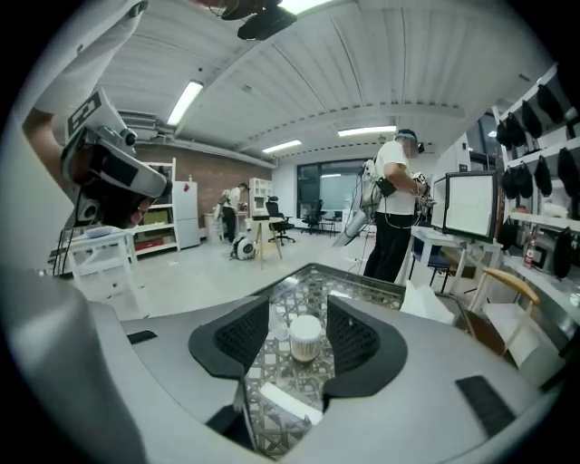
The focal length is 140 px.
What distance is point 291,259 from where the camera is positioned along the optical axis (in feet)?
7.697

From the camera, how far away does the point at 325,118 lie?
7.467ft

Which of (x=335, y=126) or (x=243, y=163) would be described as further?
(x=243, y=163)

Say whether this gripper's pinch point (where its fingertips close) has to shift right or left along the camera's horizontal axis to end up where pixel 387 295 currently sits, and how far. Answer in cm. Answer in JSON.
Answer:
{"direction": "right", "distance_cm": 30.8}

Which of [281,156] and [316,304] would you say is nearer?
[316,304]

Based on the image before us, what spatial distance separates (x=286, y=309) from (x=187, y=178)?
13.470 ft

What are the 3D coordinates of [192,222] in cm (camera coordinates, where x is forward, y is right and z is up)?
(274.8, -242.0, 19.6)

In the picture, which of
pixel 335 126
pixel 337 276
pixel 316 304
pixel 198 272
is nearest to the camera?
pixel 316 304

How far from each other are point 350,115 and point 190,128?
3.492m

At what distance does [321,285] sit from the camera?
18.47 inches

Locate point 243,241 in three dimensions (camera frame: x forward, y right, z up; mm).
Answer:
(2103, -847, -170)

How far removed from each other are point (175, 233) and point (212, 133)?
2.600 metres

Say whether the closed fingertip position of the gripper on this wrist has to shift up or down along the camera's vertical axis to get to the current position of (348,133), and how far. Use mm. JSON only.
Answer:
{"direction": "up", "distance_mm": 2088}

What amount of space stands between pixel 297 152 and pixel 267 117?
2.283 meters

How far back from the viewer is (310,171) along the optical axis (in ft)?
16.001

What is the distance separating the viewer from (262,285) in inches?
61.90

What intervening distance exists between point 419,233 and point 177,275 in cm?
290.9

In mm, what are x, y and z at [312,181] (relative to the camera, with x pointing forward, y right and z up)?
(4890, 588, 1825)

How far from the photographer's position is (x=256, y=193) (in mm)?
4688

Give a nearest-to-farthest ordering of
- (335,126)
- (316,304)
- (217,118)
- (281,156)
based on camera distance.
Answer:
(316,304) → (217,118) → (335,126) → (281,156)

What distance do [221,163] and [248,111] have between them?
2.006 meters

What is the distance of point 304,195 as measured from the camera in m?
5.125

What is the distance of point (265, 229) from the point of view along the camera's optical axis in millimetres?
3871

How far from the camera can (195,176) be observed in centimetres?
304.6

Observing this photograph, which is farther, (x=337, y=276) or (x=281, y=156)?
(x=281, y=156)

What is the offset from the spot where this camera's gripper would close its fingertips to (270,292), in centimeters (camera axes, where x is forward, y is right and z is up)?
(30.9, -7.6, -14.5)

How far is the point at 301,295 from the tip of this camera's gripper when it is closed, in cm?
33.9
